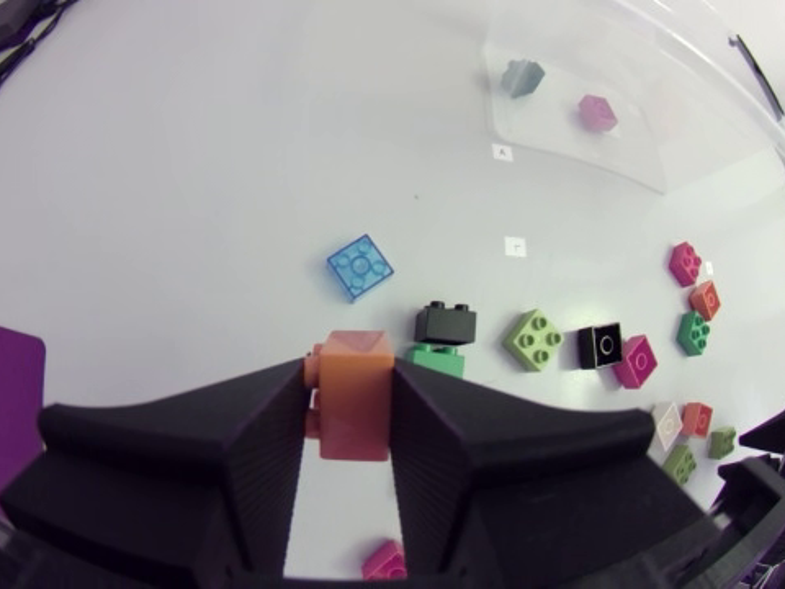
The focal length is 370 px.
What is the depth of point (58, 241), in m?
0.250
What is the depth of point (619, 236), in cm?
26.9
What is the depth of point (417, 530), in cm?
6.1
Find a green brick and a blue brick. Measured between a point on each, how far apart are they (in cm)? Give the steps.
Green brick: pixel (533, 337), depth ≈ 22.1 cm
Blue brick: pixel (358, 264), depth ≈ 23.4 cm
Difference in the image plane ≈ 12.6 cm
Depth difference = 23.4 − 22.1 = 1.3 cm
Straight-line distance = √(difference in the image plane² + depth difference²) = √(12.6² + 1.3²) = 12.7 cm
